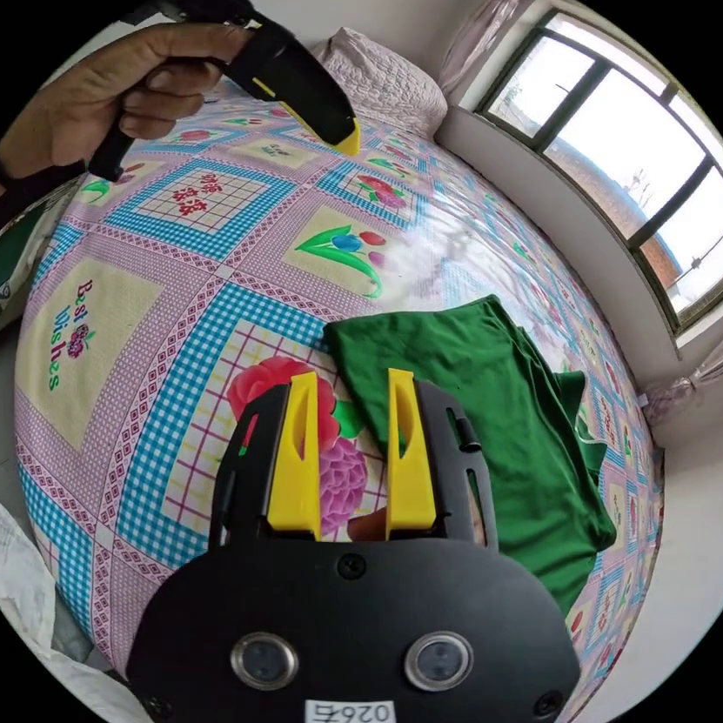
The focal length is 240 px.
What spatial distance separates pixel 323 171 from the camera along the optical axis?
424 mm

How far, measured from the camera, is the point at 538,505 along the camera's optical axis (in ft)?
0.763

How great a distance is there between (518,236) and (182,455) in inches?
45.72

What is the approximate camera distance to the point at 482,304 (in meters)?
0.374

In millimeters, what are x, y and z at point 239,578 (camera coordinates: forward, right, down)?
(36, -27, 47)

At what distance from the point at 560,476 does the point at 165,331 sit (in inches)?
20.59

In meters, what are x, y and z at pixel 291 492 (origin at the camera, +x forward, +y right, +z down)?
(0.063, -0.020, 0.038)

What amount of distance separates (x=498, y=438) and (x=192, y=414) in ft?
1.023

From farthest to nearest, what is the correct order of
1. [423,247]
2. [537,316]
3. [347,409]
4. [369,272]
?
[537,316]
[423,247]
[369,272]
[347,409]

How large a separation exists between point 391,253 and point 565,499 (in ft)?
1.518

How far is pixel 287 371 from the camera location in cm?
20.5

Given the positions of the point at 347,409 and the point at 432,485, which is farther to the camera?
the point at 347,409

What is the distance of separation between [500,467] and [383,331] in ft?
0.666

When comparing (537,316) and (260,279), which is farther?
(537,316)

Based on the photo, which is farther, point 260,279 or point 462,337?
point 462,337

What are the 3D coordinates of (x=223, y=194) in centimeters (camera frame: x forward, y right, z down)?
(29.5, -21.0, -26.1)

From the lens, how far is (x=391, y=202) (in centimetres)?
45.6

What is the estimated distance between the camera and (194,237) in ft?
0.781

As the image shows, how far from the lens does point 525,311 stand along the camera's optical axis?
0.473m

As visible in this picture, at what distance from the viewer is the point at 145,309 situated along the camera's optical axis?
0.180 metres

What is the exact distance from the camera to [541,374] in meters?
0.334

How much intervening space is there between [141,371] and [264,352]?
0.112 m

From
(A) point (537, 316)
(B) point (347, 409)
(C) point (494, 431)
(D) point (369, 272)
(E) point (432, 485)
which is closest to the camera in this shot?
(E) point (432, 485)
